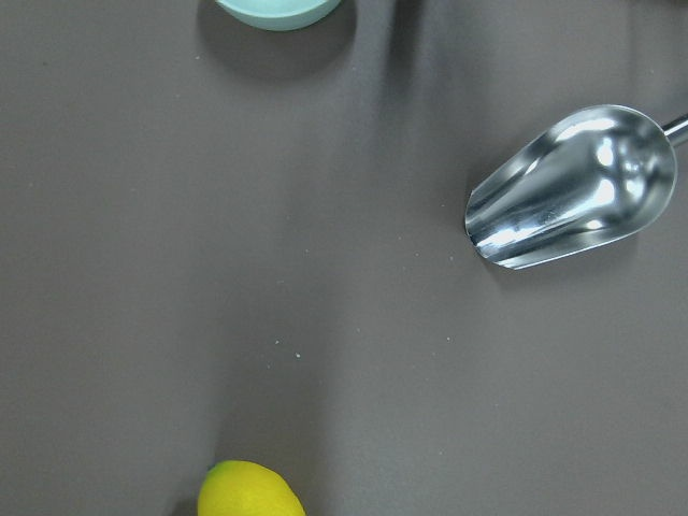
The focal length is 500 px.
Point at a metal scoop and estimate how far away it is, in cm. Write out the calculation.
Position in the image: (593, 180)
Opposite edges: (558, 123), (603, 244)
Span in the image = sqrt((603 - 558)^2 + (244 - 123)^2) = 129 px
Physical span: about 9.4 cm
Depth = focal length * physical span / span in the image = 500 * 9.4 / 129 = 36.4 cm
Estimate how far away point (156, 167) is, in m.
0.410
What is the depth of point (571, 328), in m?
0.385
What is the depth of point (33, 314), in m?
0.401
